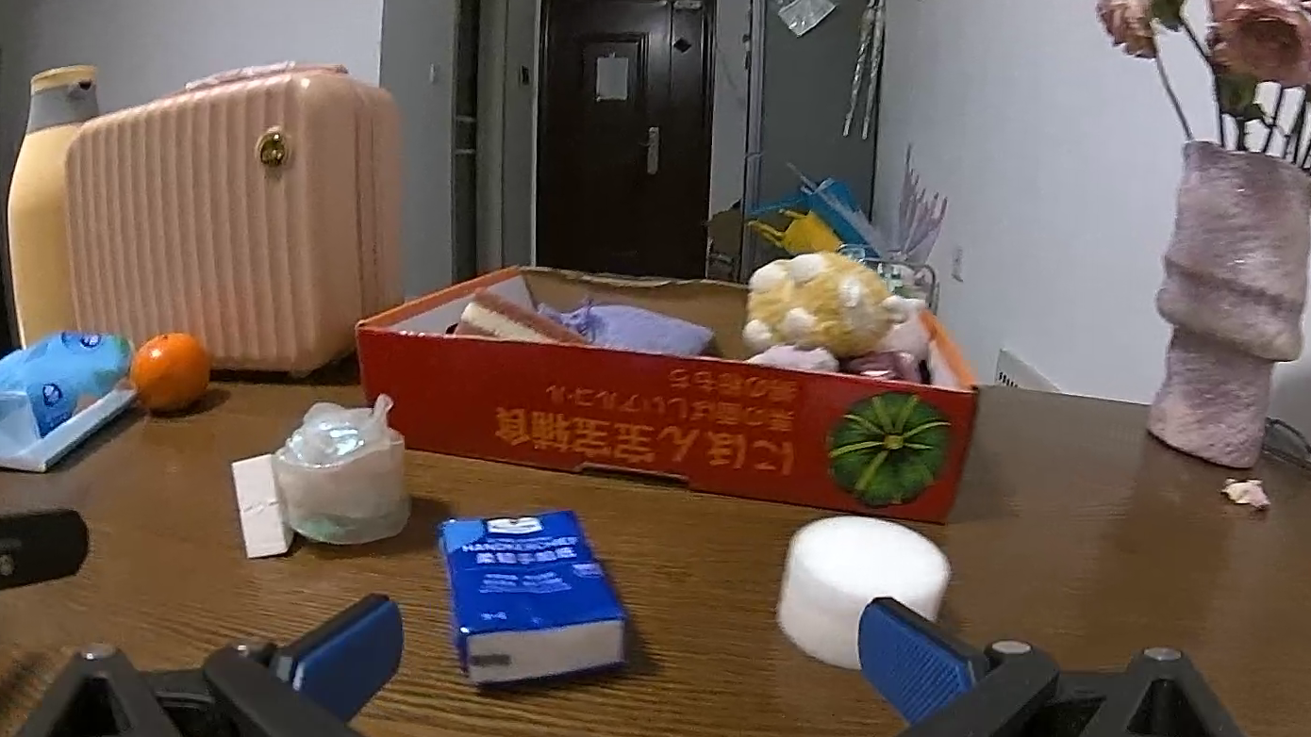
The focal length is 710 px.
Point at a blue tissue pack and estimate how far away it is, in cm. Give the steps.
Pixel: (533, 597)
Opposite edges: (450, 607), (611, 584)
Size in pixels = sqrt((611 - 450)^2 + (607 - 584)^2) = 163 px
True size ≈ 5.3 cm
Depth = focal length * true size / size in pixels = 710 * 5.3 / 163 = 23.1 cm
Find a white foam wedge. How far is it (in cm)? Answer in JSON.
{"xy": [260, 506], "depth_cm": 27.8}
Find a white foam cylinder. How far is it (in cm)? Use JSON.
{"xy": [859, 581], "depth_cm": 22.5}
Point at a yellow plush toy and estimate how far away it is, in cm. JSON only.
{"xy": [820, 311], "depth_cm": 33.8}
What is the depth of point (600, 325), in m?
0.518
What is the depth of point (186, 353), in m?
0.430
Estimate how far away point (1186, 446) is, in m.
0.420
